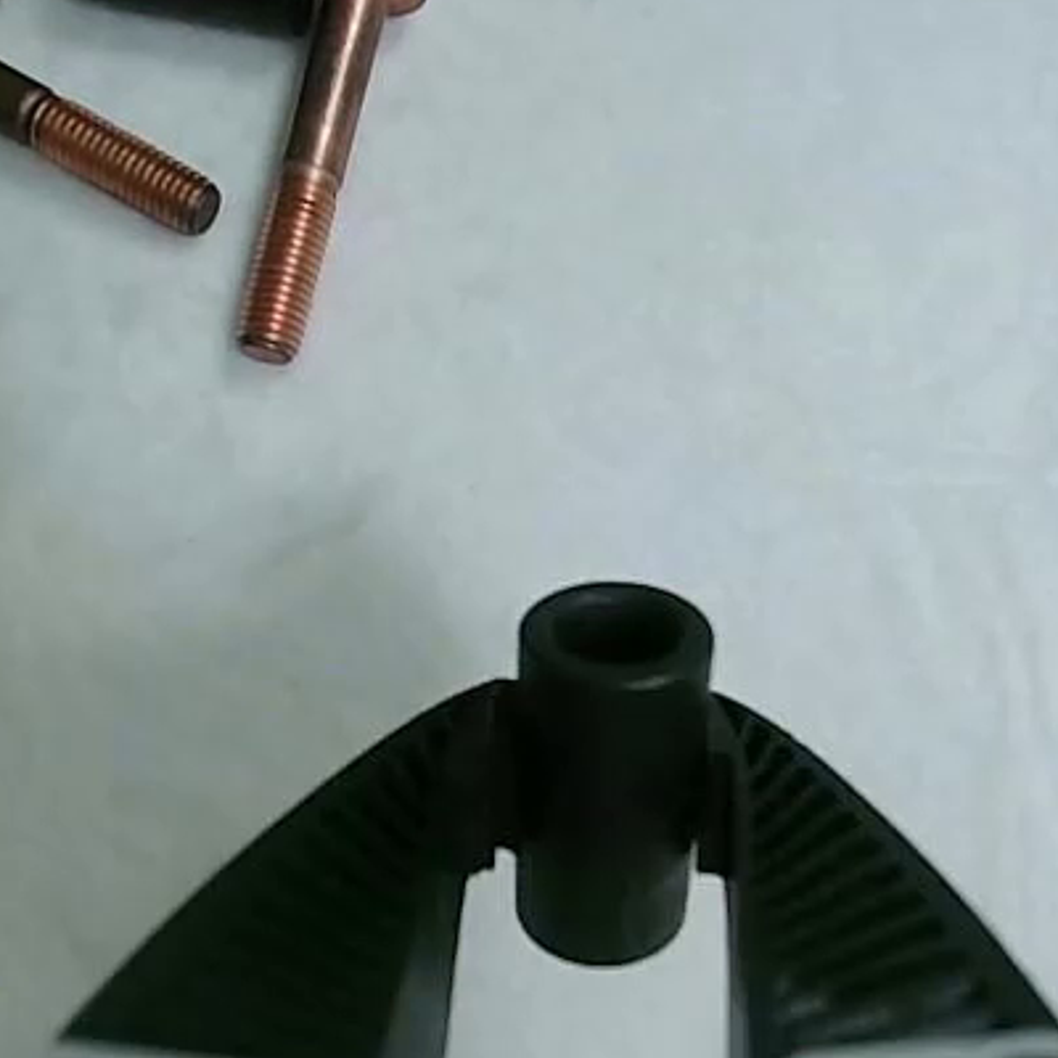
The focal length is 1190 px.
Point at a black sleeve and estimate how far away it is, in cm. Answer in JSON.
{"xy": [614, 765], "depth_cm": 12.0}
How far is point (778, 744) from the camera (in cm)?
12.4
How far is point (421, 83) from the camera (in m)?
0.199
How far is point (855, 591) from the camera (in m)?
0.184
